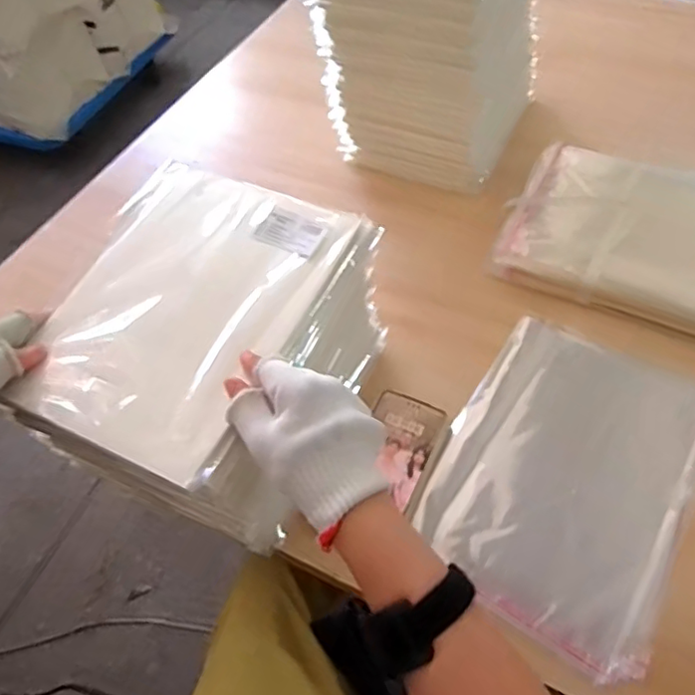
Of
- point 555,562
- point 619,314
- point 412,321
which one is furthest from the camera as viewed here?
point 412,321

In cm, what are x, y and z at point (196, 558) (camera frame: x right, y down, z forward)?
(-35.2, 49.2, 141.9)

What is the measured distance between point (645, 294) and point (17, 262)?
83.5 centimetres

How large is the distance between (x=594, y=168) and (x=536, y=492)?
1.466ft

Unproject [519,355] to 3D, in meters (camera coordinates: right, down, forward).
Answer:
(0.201, 0.009, 0.689)

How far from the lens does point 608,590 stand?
526mm

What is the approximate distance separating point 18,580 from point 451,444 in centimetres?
126.0

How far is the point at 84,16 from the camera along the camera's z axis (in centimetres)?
201.6

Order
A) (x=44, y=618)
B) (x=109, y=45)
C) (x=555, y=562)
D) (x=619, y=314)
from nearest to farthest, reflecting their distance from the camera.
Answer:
1. (x=555, y=562)
2. (x=619, y=314)
3. (x=44, y=618)
4. (x=109, y=45)

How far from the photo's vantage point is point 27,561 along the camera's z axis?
4.756ft

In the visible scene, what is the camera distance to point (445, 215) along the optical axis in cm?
83.3

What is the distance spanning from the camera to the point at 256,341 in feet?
1.467

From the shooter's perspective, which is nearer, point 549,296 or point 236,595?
point 236,595

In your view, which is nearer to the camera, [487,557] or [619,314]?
[487,557]

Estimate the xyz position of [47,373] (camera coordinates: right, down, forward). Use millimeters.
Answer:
(-223, 19, 447)

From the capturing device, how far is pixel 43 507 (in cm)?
153.4

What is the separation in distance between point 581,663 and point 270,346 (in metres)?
0.373

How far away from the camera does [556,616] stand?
0.527m

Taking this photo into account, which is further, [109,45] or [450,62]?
[109,45]

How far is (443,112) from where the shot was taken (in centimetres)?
77.7

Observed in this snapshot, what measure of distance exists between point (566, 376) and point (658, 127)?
59.4 centimetres

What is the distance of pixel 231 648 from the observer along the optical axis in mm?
616

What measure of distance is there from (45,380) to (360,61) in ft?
1.833
